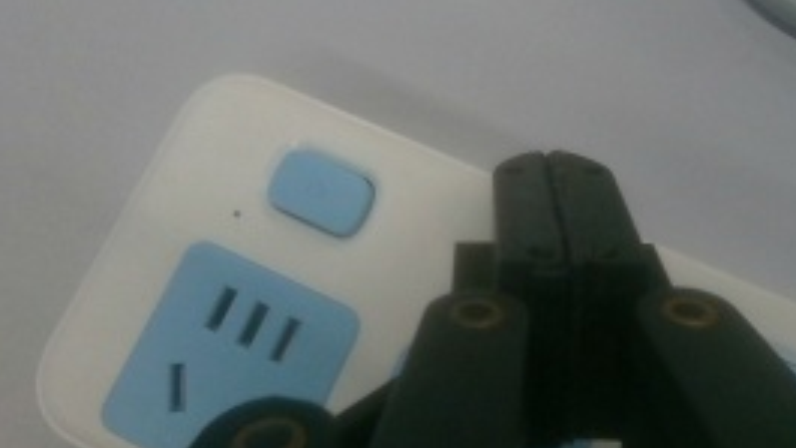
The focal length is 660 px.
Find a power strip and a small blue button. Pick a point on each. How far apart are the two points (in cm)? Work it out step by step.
Power strip: pixel (274, 263), depth ≈ 11.3 cm
Small blue button: pixel (319, 190), depth ≈ 11.5 cm
Gap across the image ≈ 1.5 cm
Depth gap = 11.5 - 11.3 = 0.2 cm
Total distance = sqrt(gap across the image^2 + depth gap^2) = sqrt(1.5^2 + 0.2^2) = 1.5 cm
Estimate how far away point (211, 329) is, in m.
0.111
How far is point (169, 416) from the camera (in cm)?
10.7
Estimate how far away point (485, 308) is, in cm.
7.3
